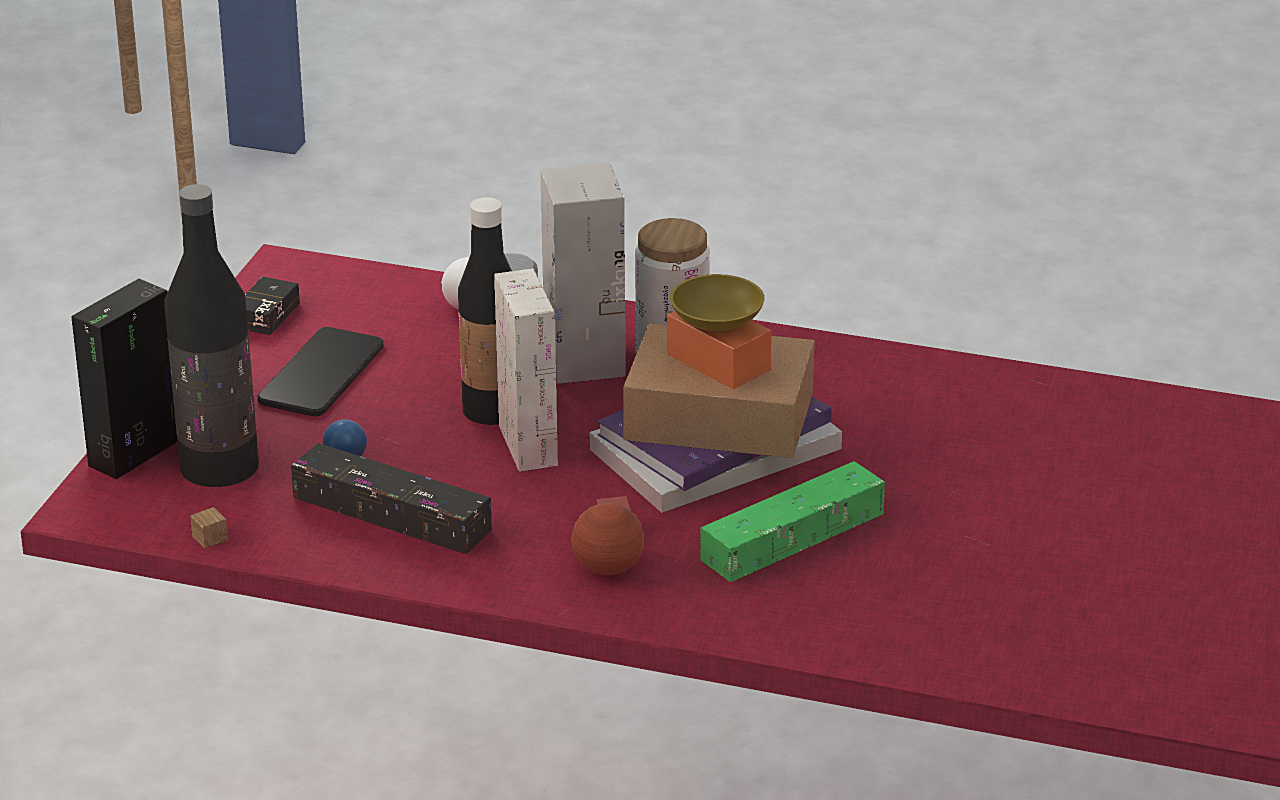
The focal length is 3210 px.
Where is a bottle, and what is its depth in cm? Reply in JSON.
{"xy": [209, 355], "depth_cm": 300.8}
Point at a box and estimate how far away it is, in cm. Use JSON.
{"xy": [125, 378], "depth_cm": 305.9}
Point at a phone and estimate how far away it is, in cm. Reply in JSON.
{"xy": [320, 371], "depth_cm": 325.0}
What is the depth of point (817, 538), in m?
3.00
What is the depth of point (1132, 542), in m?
3.00
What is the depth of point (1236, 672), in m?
2.83
